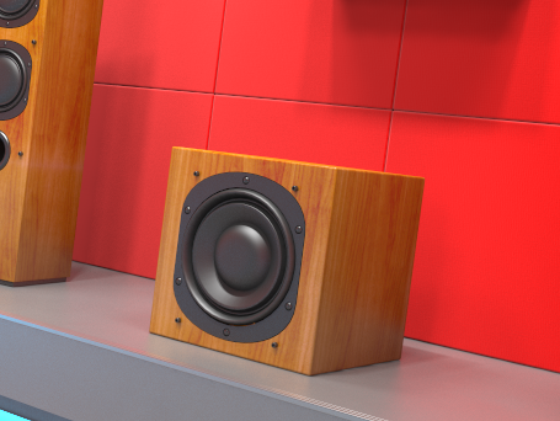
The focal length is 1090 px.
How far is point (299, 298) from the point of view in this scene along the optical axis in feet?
6.25

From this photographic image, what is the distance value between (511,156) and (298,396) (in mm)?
886

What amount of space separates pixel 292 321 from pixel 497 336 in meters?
0.63

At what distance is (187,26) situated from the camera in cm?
282

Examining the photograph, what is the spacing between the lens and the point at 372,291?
2.04 m

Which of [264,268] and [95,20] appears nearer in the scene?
[264,268]

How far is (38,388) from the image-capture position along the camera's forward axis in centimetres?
199

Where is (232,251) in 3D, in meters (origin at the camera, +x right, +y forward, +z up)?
(-0.09, 1.98, -0.07)

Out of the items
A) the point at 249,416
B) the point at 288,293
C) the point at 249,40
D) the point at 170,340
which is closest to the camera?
the point at 249,416

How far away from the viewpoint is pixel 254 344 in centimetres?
195

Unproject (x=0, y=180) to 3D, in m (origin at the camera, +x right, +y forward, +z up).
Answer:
(-0.63, 2.41, 0.07)

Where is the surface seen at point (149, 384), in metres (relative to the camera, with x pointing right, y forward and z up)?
(-0.22, 1.85, -0.30)

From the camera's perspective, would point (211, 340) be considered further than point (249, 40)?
No

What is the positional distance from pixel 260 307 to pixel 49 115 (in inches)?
30.7

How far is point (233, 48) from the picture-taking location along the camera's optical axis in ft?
8.98

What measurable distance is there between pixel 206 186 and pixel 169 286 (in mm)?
205

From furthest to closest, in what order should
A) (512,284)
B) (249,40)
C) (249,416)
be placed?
(249,40) → (512,284) → (249,416)

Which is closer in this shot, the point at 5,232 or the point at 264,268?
the point at 264,268

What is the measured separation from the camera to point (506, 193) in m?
2.36

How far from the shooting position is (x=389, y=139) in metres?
2.50

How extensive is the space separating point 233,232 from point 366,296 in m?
0.27

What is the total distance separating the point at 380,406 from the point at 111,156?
1.43 meters

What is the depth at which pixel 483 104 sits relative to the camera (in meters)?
2.39
